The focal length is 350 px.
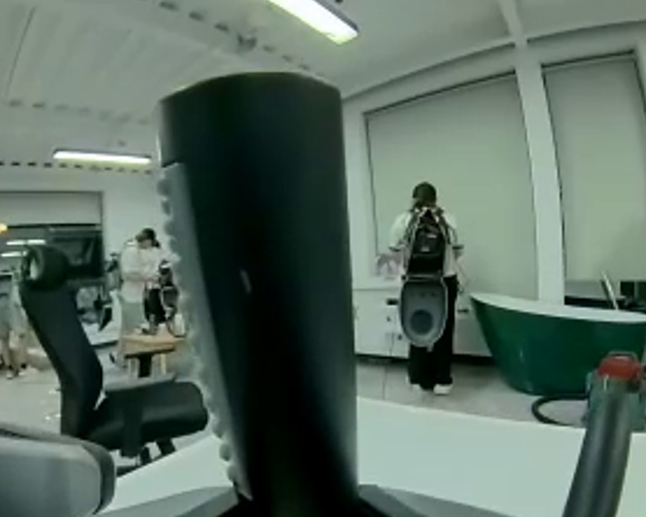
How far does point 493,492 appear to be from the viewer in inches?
23.01

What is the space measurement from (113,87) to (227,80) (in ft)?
13.479

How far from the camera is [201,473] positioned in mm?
640

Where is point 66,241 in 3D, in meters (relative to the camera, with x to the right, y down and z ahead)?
(-3.974, -0.385, 4.775)

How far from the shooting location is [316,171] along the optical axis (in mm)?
71

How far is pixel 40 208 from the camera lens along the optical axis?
178.03 inches

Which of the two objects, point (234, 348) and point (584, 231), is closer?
point (234, 348)

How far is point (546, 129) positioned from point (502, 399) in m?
2.255

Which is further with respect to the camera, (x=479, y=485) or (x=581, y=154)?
(x=581, y=154)

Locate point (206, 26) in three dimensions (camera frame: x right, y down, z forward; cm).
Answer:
(-88.7, -185.7, 251.5)

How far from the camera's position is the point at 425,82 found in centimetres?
337.1

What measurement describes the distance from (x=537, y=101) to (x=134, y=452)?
370.1 centimetres

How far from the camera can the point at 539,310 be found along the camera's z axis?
2234 mm

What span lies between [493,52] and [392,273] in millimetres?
2324

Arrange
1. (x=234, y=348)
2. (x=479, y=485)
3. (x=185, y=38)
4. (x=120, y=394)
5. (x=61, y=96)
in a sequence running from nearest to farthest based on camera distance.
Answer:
(x=234, y=348)
(x=479, y=485)
(x=120, y=394)
(x=185, y=38)
(x=61, y=96)

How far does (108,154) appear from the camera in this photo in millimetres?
3891

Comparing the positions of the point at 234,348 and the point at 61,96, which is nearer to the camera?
the point at 234,348

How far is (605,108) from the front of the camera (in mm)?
2491

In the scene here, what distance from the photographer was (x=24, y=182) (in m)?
4.301

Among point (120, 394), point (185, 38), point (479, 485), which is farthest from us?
point (185, 38)

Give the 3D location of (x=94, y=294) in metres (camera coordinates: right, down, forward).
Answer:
(-3.676, 0.492, 5.031)

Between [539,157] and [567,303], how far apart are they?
1335 mm

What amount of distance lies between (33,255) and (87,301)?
4.746 m
